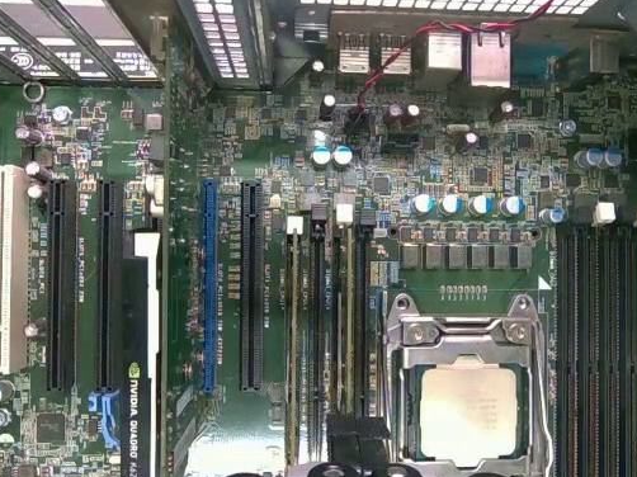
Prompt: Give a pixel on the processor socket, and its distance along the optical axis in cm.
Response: (467, 410), 21.9 cm

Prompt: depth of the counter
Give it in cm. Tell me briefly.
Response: I don't see any counter in this image.

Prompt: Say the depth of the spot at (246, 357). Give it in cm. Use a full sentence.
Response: By my estimate, the spot at (246, 357) is 21.8 cm from the camera.

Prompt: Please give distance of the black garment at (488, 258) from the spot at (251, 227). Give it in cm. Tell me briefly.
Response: I can't find the black garment in this picture.

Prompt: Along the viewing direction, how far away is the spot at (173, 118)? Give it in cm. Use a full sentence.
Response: From where the picture was taken, the spot at (173, 118) is about 15.7 cm away.

